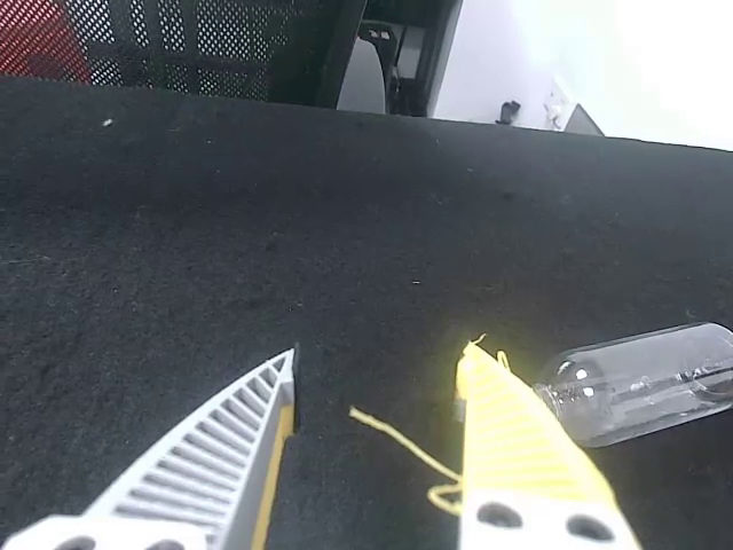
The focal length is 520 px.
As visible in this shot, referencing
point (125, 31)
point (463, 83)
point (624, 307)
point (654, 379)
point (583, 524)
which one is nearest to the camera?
point (583, 524)

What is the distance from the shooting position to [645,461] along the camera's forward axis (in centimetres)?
23.4

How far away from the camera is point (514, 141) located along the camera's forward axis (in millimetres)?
436

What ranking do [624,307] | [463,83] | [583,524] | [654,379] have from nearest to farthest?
[583,524] → [654,379] → [624,307] → [463,83]

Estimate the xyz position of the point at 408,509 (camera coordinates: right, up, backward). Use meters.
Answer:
(0.022, -0.094, -0.206)

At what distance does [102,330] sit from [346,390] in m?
0.120

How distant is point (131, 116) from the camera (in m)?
0.391

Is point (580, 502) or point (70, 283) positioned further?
point (70, 283)

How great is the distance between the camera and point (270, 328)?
0.262m

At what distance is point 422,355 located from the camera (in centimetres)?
26.1

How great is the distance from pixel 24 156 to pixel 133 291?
150 mm

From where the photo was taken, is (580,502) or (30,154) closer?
(580,502)

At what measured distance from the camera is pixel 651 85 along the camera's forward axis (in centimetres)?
111.6

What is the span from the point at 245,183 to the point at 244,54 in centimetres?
18.8

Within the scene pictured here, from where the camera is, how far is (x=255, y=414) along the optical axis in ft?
0.346

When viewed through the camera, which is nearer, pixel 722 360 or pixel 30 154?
pixel 722 360

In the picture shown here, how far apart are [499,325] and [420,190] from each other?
0.411ft

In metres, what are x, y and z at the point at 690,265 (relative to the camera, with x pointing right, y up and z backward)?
(0.223, 0.004, -0.344)

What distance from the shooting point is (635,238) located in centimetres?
35.8

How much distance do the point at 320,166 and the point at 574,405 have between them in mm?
232

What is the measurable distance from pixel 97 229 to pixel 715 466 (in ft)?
1.103

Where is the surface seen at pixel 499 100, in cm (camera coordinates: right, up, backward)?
(48.5, 55.6, -170.5)

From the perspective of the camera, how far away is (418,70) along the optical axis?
172.0 cm
